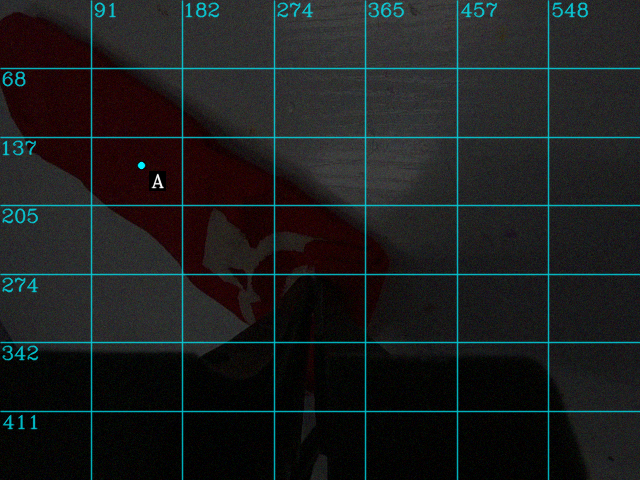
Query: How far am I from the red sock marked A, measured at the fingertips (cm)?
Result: 10.0 cm.
